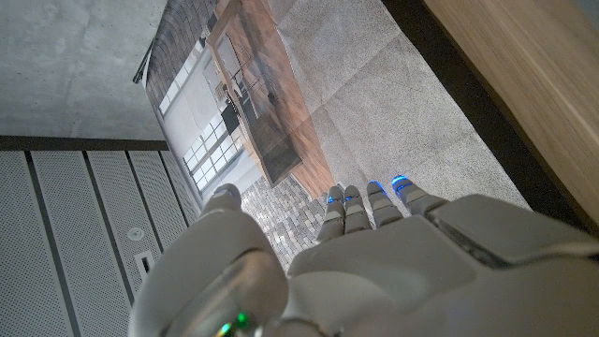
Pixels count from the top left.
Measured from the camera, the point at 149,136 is 149 centimeters away.
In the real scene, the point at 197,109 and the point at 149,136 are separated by 106 centimeters, point to point.
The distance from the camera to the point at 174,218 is 140 centimeters.
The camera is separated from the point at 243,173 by 63 centimeters.
